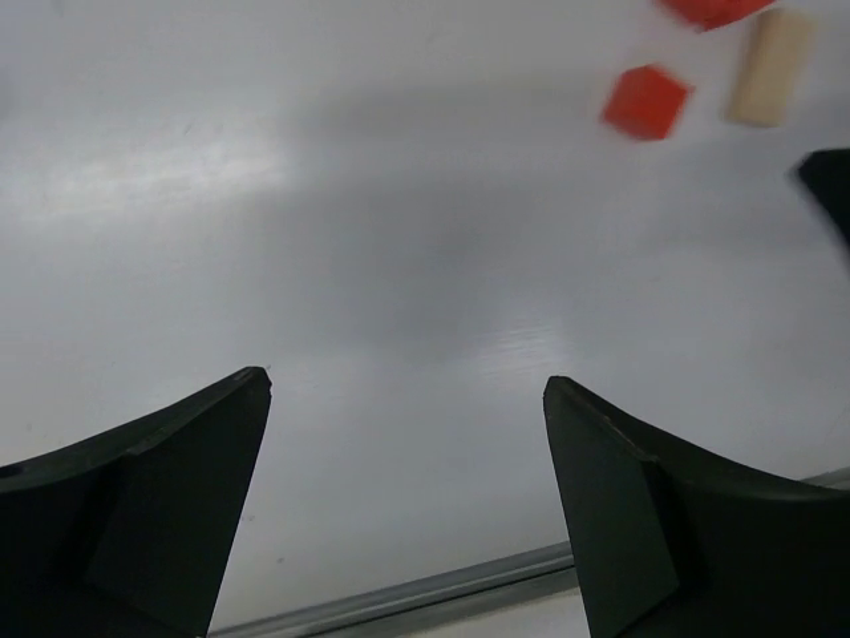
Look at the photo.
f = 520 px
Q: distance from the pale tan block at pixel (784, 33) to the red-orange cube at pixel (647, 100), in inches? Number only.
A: 4.5
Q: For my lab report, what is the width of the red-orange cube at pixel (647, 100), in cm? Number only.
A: 3.9
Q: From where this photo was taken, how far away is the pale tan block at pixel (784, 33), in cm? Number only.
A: 32.0
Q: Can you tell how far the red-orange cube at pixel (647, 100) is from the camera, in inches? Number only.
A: 11.5
